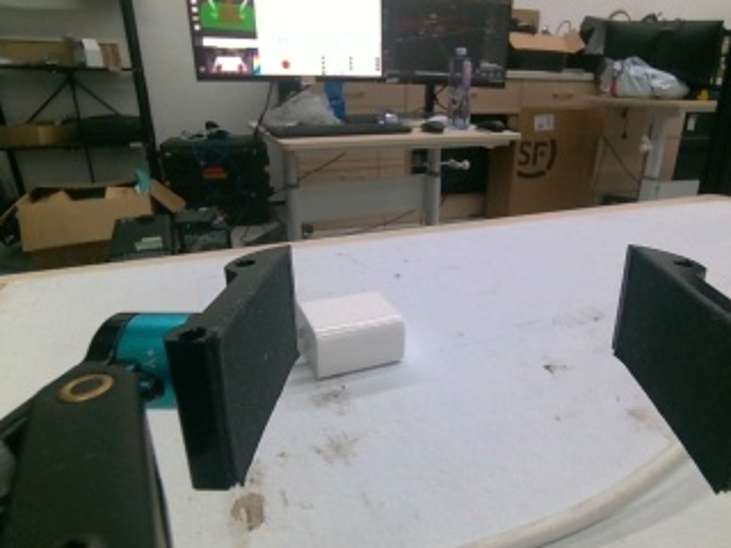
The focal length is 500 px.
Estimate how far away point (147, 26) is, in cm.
267.0
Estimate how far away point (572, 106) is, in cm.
271.2
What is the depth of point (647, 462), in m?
0.205
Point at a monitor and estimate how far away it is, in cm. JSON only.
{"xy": [261, 39], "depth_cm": 155.7}
